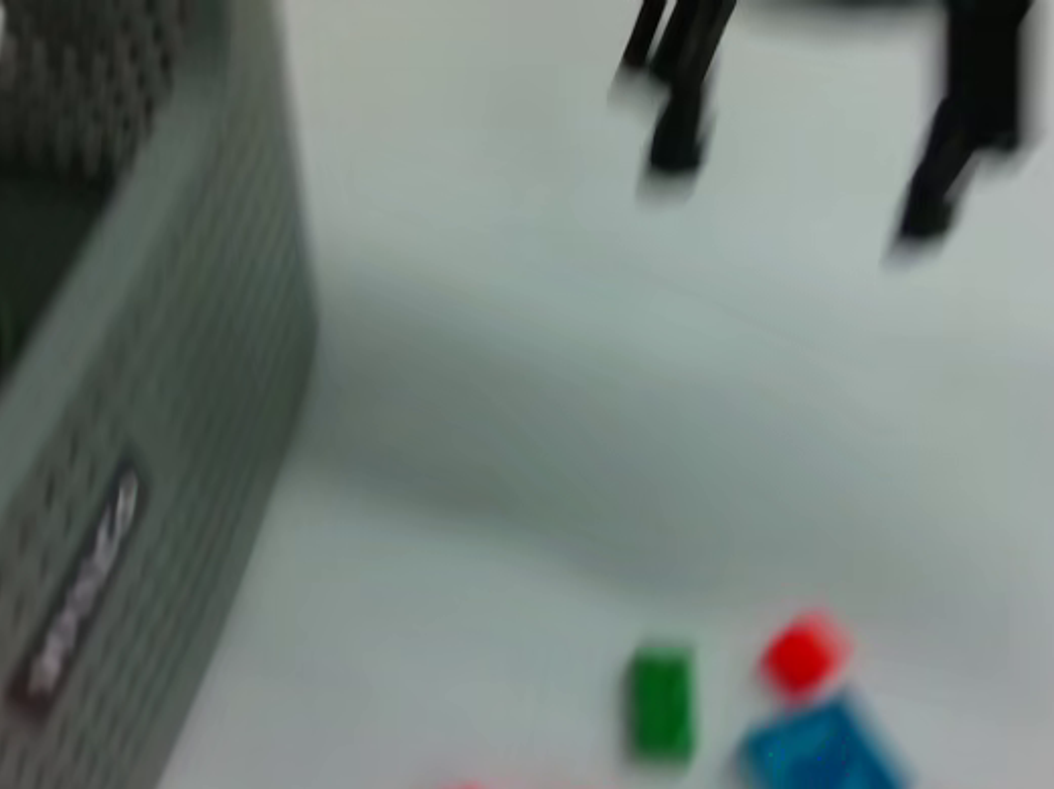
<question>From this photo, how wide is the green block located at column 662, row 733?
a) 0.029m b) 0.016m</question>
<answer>b) 0.016m</answer>
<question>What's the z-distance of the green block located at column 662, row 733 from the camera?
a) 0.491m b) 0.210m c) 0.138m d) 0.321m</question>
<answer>d) 0.321m</answer>
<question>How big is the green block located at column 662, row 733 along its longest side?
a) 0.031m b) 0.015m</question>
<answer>a) 0.031m</answer>
